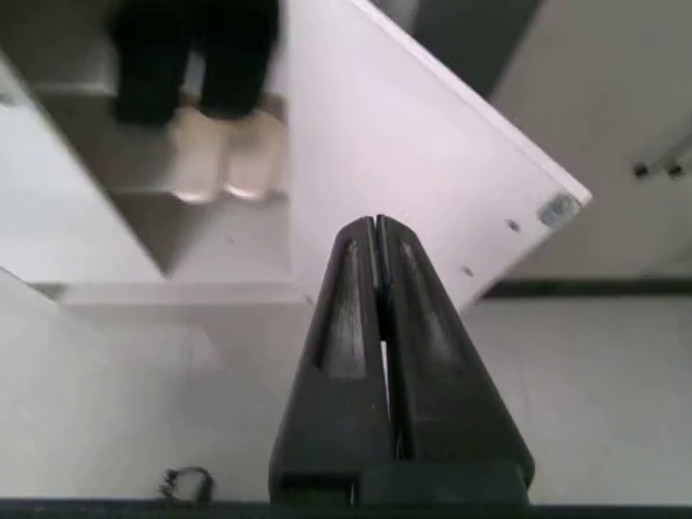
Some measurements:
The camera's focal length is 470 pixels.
Is it pixel [159, 278] or pixel [219, 55] that's closer to the camera? pixel [219, 55]
What's the 3D distance pixel [159, 278] to pixel [72, 456] (mm)? Just the number. 415
From where this photo was taken, how far away is pixel [219, 90] (mm)? Just the number. 549
Determine whether pixel [72, 456] or pixel [578, 480] is closer to the camera. pixel [72, 456]
